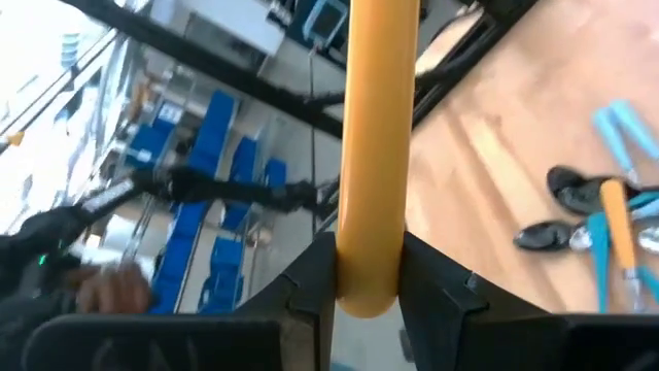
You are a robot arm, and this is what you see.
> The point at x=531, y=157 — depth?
Approximately 46.4 cm.
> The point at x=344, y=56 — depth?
Approximately 274.2 cm.
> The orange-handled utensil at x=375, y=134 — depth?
Approximately 8.6 cm.
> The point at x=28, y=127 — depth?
Approximately 327.1 cm.
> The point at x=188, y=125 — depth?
Approximately 377.4 cm.
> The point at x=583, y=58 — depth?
Approximately 44.8 cm.
